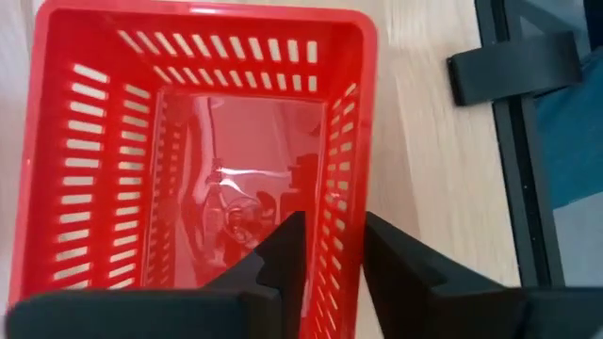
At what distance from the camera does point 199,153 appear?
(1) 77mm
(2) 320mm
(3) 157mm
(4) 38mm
(3)
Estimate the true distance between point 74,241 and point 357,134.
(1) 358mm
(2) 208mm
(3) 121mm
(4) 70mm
(3)
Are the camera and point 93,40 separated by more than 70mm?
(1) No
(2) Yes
(2)
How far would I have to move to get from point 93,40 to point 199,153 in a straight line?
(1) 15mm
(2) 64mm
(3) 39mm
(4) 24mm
(2)
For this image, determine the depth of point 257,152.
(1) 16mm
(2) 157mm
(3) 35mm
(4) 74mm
(2)
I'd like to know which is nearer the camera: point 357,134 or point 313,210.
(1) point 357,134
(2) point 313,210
(1)
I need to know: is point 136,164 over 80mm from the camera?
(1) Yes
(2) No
(1)
